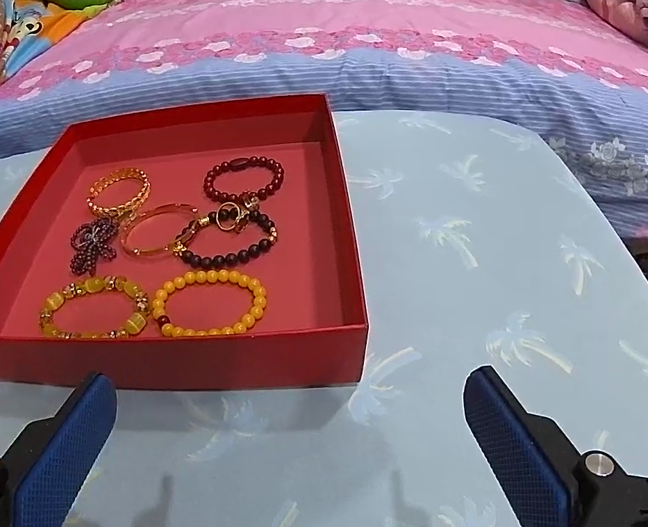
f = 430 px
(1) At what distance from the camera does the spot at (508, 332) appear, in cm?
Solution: Approximately 23.3 centimetres.
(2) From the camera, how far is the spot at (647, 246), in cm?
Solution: Approximately 50.1 centimetres.
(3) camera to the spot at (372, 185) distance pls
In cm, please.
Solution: Approximately 32.8 centimetres.
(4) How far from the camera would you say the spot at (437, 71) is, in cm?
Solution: Approximately 43.3 centimetres.
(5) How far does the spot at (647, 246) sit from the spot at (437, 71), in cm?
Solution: Approximately 40.2 centimetres.
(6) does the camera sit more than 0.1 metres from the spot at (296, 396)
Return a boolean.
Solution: True
